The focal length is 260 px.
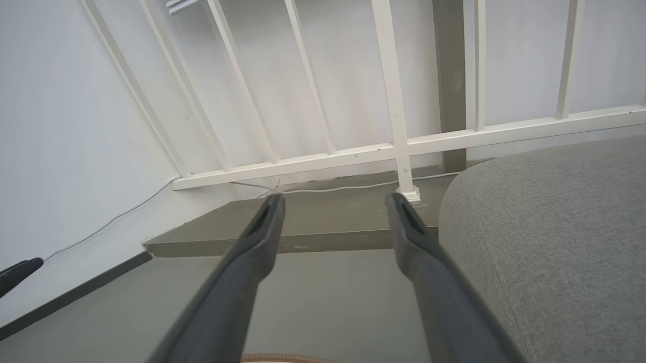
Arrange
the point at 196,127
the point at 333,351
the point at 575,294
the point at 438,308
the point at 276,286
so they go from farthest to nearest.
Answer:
1. the point at 196,127
2. the point at 276,286
3. the point at 333,351
4. the point at 575,294
5. the point at 438,308

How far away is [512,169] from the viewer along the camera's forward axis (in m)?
0.354

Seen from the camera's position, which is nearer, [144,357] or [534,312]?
[534,312]

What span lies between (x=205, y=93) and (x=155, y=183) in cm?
40.6

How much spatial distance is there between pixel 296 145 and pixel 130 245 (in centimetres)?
76.5

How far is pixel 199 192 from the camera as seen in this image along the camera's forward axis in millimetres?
1066

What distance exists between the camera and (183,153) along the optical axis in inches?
38.66

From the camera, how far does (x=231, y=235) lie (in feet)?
2.940

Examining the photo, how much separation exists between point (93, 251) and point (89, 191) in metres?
0.234

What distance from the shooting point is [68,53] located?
74.1cm

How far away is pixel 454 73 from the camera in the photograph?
0.764 m

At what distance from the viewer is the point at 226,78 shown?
99.5 centimetres

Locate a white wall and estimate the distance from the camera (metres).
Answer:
(54, 124), 0.774 metres

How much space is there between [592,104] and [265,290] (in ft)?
3.671

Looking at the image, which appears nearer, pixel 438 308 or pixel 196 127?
pixel 438 308

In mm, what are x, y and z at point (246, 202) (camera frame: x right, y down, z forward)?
(-328, 92, 1113)

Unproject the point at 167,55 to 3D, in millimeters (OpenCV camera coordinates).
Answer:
(-446, -362, 732)

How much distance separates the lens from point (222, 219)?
3.371 feet
